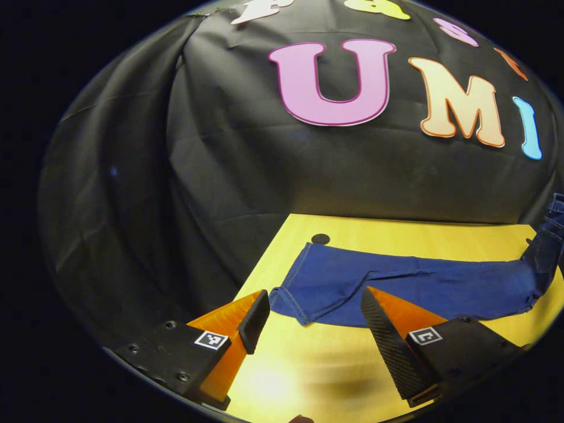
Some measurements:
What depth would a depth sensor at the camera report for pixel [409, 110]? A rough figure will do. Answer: 308 mm
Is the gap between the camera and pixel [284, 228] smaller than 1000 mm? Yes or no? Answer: yes
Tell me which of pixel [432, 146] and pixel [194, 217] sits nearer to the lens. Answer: pixel [432, 146]
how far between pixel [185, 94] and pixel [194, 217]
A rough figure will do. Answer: 511 mm
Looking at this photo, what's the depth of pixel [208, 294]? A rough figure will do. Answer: 714 mm
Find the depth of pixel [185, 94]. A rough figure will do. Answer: 458 mm
